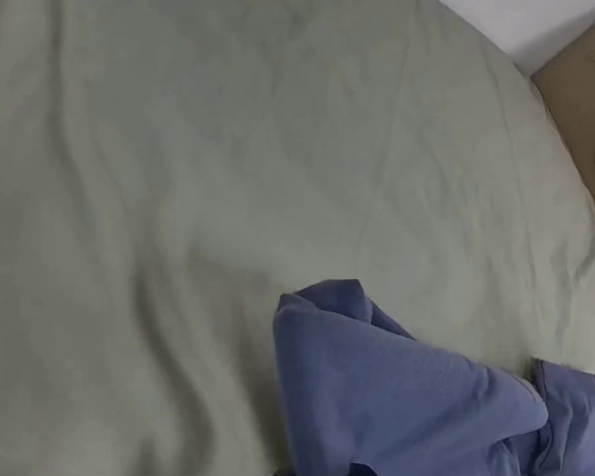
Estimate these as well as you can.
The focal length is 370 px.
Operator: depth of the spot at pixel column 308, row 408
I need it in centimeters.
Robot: Around 11 centimeters.
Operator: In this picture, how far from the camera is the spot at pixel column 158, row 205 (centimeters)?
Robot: 20 centimeters.
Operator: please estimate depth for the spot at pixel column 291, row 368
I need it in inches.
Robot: Somewhere near 5 inches.
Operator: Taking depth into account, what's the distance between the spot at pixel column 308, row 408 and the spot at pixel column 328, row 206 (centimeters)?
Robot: The distance is about 17 centimeters.
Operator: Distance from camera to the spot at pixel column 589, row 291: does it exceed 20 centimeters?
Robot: yes
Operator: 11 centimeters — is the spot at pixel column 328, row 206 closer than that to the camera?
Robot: no
